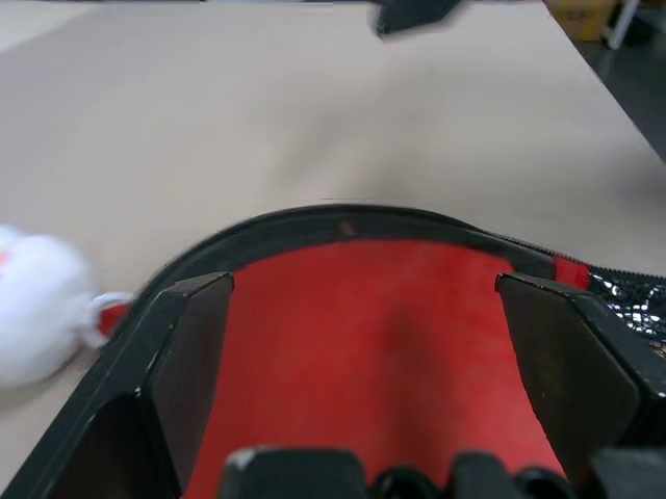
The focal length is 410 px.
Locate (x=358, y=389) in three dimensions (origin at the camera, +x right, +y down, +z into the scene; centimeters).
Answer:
(0.8, 4.5, 13.3)

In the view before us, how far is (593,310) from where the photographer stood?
2.80 inches

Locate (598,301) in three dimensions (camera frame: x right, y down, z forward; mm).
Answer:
(48, 9, 73)

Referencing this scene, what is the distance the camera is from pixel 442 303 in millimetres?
158

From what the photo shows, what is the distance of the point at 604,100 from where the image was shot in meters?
0.298

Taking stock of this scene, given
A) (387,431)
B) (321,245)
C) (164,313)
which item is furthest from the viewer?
(321,245)

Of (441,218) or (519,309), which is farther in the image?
(441,218)

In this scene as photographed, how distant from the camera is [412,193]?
0.226 meters

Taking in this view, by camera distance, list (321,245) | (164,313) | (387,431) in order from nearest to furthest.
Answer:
(164,313) → (387,431) → (321,245)

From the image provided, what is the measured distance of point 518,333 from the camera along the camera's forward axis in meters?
0.093

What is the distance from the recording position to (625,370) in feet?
0.198

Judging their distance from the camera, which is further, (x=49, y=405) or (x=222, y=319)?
(x=49, y=405)

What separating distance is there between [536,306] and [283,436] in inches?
3.11

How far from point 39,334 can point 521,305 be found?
0.161 m

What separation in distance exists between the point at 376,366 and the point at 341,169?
0.449 ft

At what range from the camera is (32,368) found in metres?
0.150

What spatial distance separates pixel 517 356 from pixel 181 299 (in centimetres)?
7.3

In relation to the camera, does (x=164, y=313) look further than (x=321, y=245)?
No

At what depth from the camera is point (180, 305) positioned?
71mm

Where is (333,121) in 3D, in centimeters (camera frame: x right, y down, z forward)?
(0.0, -9.0, 28.4)

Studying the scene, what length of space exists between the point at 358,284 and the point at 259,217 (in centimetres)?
5.8

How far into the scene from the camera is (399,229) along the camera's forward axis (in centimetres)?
19.0

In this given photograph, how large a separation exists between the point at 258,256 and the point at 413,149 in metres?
0.132
